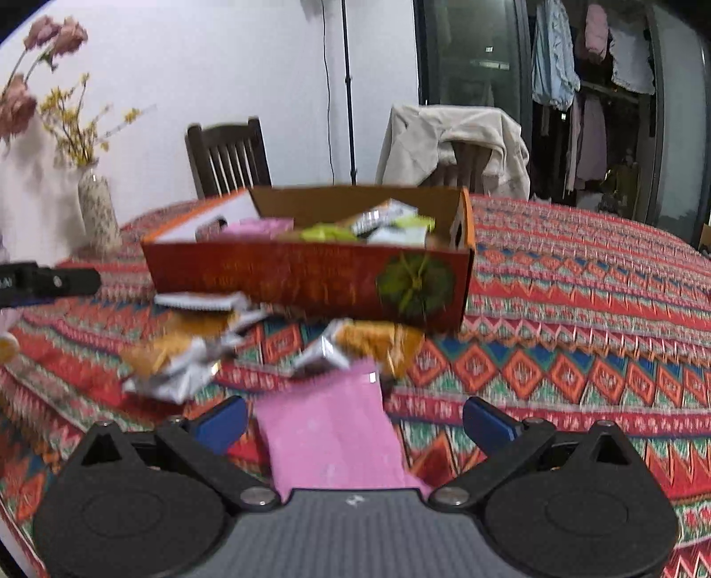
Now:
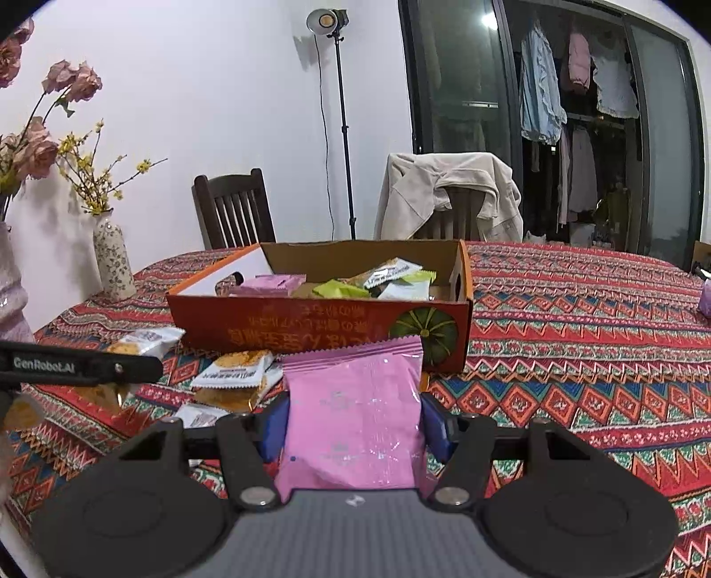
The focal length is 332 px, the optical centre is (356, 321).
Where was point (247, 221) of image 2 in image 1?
[243, 171]
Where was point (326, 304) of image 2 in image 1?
[310, 249]
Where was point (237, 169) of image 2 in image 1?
[233, 118]
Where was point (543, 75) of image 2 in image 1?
[558, 41]
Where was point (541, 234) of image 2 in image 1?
[547, 198]
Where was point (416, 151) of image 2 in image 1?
[421, 103]
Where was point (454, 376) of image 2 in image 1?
[450, 335]
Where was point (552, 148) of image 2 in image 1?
[563, 115]
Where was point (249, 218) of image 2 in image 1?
[245, 168]
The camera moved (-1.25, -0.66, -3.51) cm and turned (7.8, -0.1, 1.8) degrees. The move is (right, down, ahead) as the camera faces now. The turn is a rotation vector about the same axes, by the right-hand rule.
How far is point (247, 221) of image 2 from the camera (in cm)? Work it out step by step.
In image 1: (243, 171)
Lens distortion: too large to triangulate
Depth ≈ 118.9 cm
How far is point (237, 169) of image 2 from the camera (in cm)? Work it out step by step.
In image 1: (233, 118)
Lens distortion: too large to triangulate
Depth ≈ 112.3 cm
